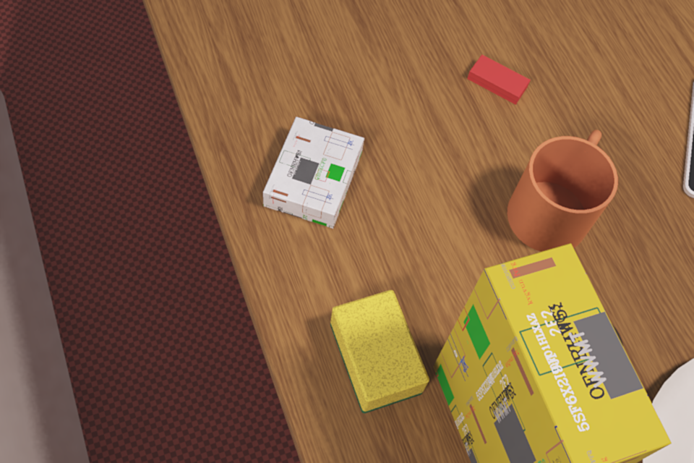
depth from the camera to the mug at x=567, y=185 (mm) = 798
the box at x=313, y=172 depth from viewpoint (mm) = 763
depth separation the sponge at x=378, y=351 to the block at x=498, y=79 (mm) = 169
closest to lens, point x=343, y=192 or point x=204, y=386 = point x=343, y=192
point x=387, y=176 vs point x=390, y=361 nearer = point x=390, y=361
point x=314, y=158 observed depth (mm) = 770
